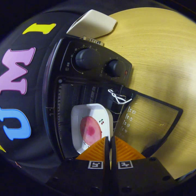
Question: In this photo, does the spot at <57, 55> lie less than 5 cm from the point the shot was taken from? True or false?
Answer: False

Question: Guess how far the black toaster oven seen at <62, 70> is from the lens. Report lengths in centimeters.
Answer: 11.4 cm

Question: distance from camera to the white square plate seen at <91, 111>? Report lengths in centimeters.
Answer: 20.3 cm

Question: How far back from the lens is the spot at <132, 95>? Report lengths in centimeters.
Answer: 18.8 cm

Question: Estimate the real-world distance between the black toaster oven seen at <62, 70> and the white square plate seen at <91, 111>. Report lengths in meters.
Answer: 0.125 m

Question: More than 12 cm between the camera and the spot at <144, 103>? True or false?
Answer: True

